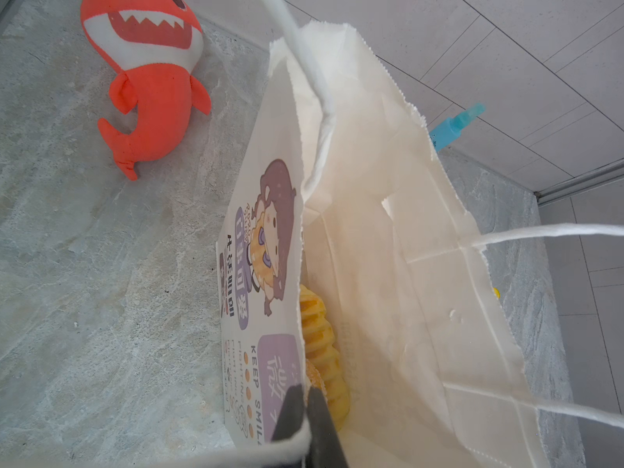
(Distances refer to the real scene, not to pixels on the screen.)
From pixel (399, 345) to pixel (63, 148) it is forty-one centimetres.
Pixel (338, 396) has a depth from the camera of twenty-two centimetres.
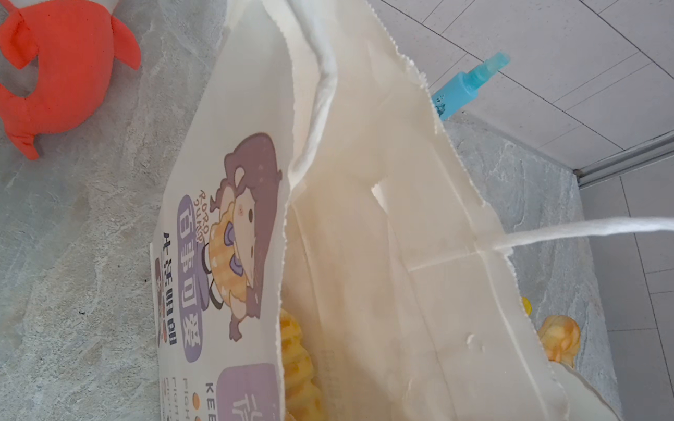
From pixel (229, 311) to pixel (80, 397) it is twenty-three centimetres.
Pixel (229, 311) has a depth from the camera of thirteen centimetres.
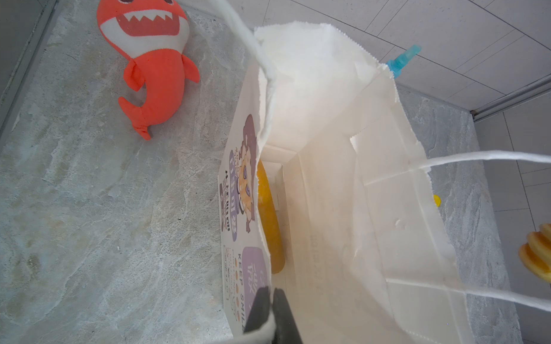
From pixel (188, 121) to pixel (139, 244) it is twenty-one centimetres.
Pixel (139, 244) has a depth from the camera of twenty-nine centimetres.
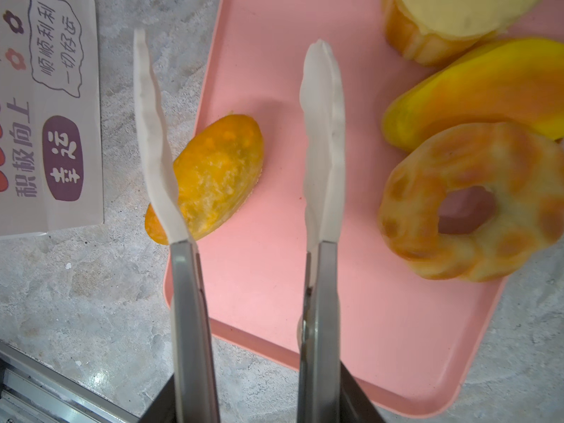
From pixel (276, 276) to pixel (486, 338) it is eighteen centimetres.
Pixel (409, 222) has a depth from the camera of seventeen centimetres.
